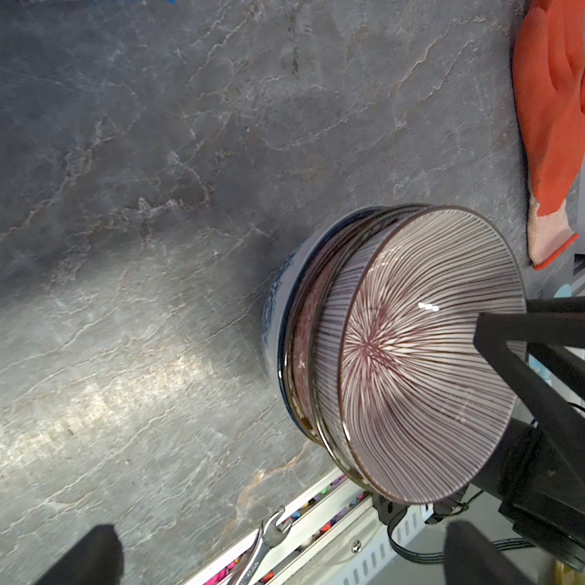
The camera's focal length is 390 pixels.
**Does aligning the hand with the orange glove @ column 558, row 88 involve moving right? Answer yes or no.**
yes

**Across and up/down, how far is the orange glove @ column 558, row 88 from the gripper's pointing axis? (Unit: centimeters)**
right by 23 centimeters, then up by 11 centimeters

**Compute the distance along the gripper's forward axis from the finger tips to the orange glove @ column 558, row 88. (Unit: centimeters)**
29 centimeters

